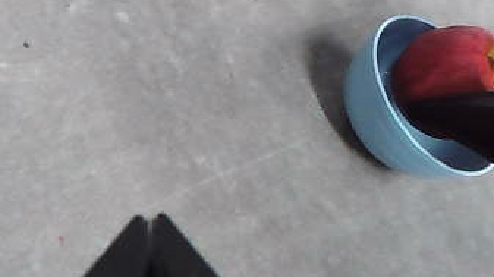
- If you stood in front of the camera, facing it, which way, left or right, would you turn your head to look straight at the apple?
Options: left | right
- left
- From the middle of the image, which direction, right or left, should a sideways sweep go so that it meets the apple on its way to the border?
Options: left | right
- right
